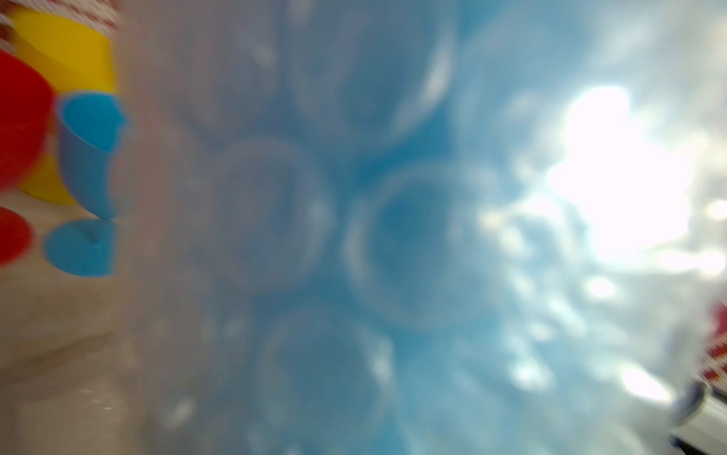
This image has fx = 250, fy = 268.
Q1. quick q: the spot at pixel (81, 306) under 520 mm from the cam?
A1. yes

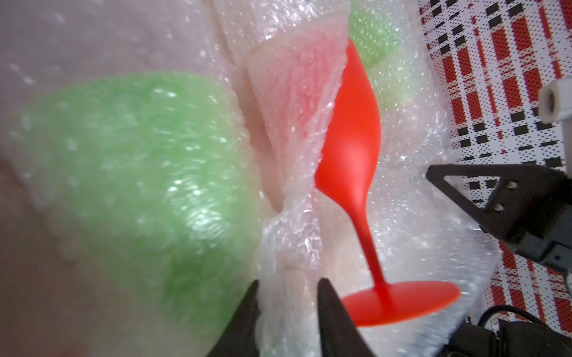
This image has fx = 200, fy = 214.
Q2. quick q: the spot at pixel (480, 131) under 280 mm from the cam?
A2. no

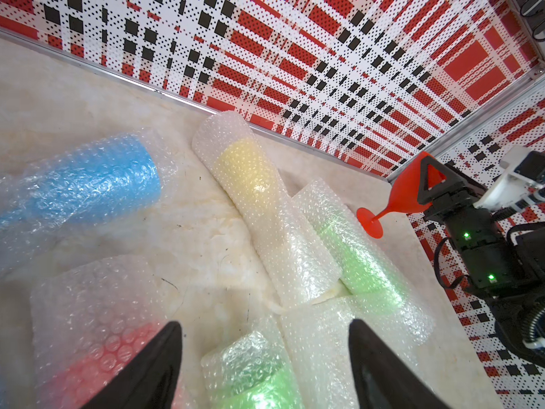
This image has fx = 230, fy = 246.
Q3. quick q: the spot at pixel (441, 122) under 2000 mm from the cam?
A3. yes

